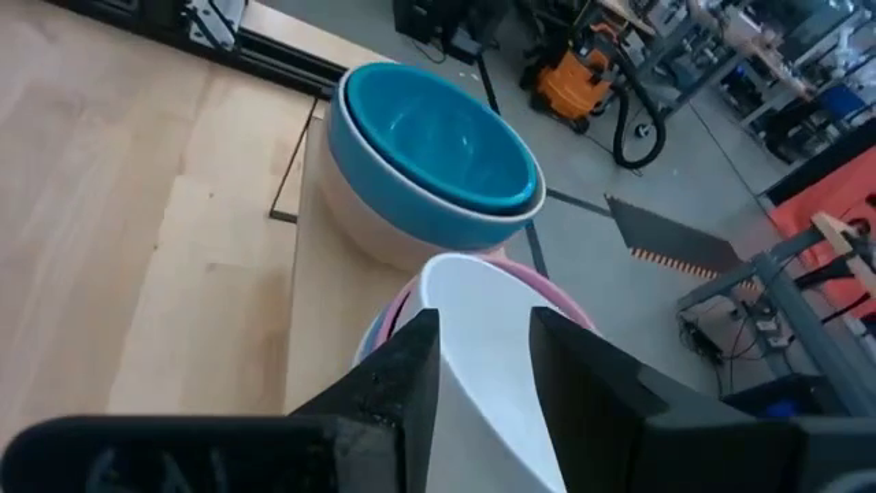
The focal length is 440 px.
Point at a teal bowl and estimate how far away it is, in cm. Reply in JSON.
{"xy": [442, 137], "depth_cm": 36.3}
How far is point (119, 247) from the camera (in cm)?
39.6
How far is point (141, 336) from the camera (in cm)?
36.6
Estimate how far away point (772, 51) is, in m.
4.696
